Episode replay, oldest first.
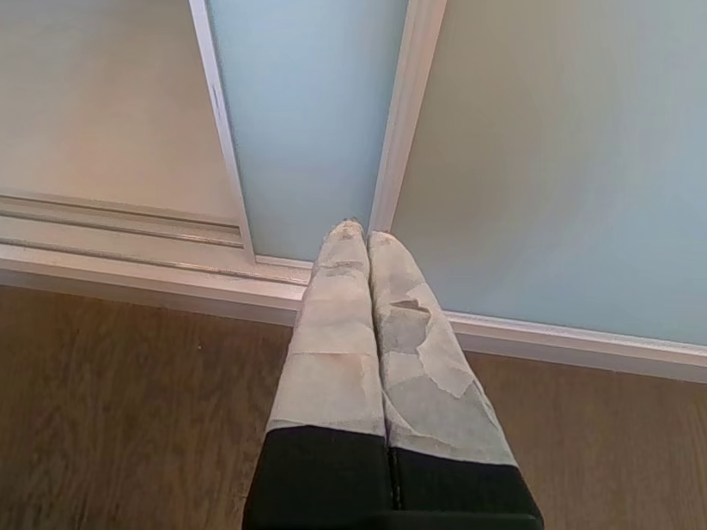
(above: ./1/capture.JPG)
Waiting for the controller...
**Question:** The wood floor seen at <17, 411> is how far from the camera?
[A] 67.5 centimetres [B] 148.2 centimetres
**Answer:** A

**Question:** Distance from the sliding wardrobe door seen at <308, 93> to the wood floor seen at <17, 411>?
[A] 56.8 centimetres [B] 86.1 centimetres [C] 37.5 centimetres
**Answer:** A

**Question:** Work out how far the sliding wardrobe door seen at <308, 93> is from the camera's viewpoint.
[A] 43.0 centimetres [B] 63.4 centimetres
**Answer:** A

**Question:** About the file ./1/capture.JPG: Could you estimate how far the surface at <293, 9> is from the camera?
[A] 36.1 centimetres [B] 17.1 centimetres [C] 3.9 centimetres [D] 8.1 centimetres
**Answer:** A

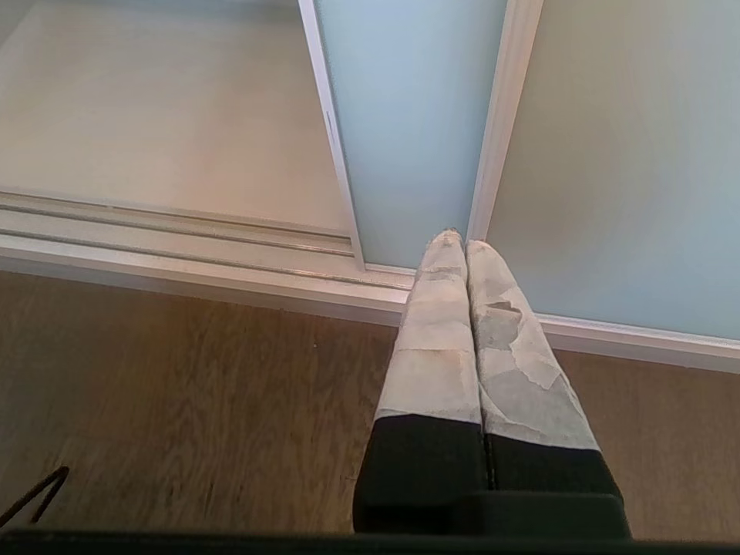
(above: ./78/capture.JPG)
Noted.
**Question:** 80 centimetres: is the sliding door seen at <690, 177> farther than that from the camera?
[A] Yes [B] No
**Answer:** B

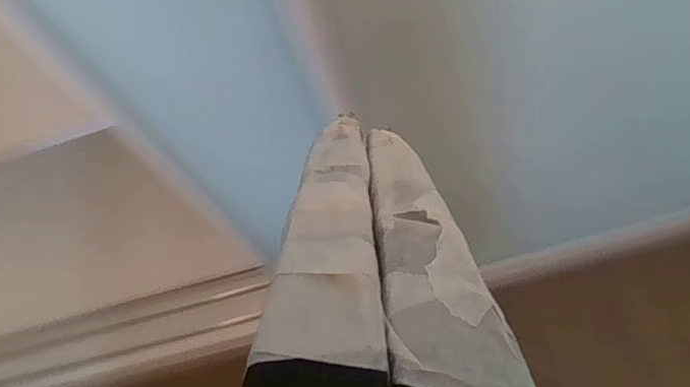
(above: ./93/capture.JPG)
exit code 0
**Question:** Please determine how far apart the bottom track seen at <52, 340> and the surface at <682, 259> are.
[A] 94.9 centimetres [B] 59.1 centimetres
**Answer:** A

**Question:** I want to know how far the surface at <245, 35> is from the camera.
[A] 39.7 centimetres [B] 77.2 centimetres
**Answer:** A

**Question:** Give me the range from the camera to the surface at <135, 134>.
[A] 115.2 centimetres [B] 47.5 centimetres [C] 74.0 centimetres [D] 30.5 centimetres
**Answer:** B

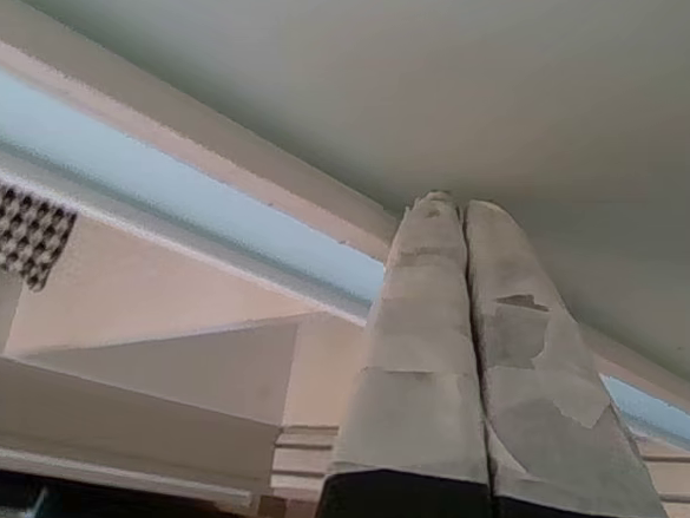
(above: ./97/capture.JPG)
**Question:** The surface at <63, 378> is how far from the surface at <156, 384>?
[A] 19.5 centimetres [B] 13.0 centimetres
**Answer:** B

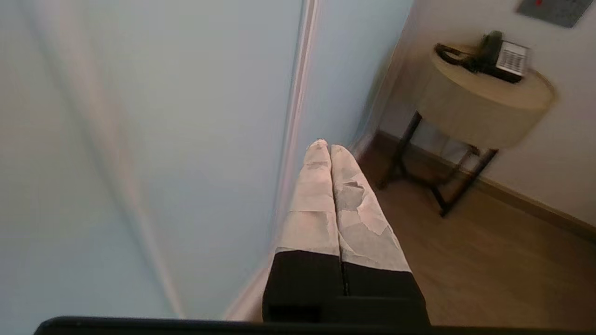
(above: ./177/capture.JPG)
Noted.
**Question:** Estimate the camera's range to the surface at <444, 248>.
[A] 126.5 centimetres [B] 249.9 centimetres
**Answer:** A

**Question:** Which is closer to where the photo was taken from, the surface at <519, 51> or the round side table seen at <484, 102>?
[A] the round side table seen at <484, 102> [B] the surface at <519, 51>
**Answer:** A

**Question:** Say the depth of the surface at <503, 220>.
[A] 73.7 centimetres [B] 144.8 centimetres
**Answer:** B

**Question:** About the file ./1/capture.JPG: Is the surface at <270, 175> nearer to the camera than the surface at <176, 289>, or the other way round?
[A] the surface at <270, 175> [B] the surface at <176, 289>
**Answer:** A

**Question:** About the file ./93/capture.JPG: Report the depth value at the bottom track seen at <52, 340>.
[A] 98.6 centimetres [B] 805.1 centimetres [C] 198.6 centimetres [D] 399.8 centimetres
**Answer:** A

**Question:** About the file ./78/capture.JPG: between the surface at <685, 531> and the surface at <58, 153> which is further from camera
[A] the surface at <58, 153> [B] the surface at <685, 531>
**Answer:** A

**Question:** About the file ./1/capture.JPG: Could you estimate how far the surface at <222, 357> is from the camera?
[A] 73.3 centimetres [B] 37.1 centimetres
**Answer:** A

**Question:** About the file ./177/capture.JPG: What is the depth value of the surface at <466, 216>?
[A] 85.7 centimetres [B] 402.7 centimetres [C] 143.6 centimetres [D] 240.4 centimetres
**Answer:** C

